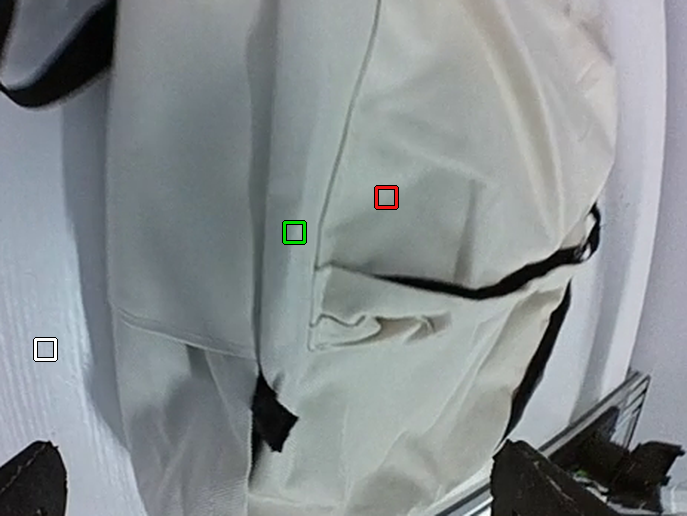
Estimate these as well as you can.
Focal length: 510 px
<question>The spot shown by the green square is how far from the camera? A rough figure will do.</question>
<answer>It's roughly 16 cm from the lens.</answer>
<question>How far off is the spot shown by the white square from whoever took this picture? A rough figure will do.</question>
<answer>Looks like 22 cm.</answer>
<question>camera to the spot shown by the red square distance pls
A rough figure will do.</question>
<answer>Roughly 18 cm from the viewpoint.</answer>
